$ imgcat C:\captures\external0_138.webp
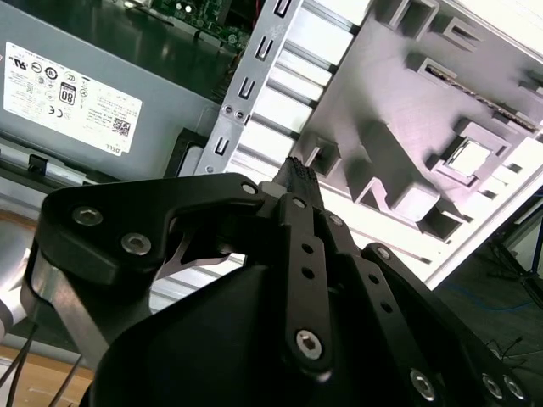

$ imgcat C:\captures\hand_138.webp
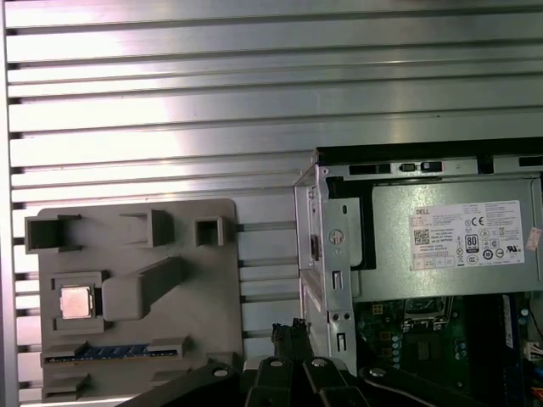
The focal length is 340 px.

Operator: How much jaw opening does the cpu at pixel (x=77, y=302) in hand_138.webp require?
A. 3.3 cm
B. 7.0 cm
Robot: A
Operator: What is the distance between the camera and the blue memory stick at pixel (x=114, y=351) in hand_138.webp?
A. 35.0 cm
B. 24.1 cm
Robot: A
